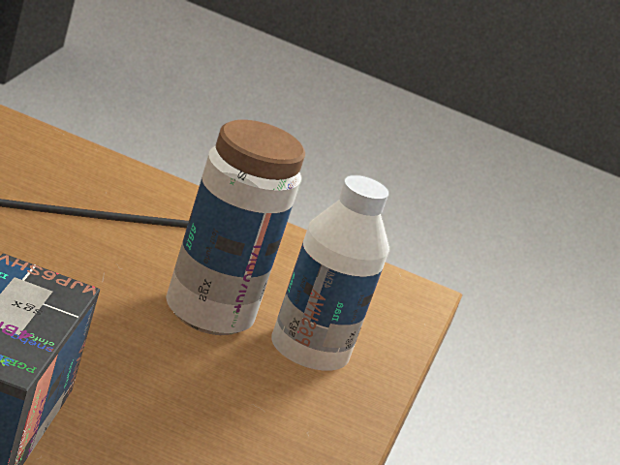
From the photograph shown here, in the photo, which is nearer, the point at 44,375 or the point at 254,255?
the point at 44,375

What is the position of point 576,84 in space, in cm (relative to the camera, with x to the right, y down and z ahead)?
(55.6, -30.8, 339.1)

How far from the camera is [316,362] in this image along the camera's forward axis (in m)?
1.089

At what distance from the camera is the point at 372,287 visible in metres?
1.077

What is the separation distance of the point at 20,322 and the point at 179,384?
16.0cm

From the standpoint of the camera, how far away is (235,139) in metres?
1.040

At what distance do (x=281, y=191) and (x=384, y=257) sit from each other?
3.28 inches

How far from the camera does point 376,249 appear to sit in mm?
1061

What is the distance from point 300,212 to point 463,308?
1.123 feet

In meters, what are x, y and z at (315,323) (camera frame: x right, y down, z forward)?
(0.004, 0.060, 1.076)

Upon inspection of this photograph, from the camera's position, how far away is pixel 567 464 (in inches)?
92.95

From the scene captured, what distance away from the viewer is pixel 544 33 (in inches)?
132.80

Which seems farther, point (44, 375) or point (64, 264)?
point (64, 264)

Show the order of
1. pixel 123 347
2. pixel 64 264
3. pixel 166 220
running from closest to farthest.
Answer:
1. pixel 123 347
2. pixel 64 264
3. pixel 166 220

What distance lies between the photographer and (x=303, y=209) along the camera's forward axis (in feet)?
9.329

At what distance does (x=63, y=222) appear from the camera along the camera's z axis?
1.167 meters

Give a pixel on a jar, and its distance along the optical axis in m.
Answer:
(235, 227), 1.048 m

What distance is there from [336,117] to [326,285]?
7.256 ft
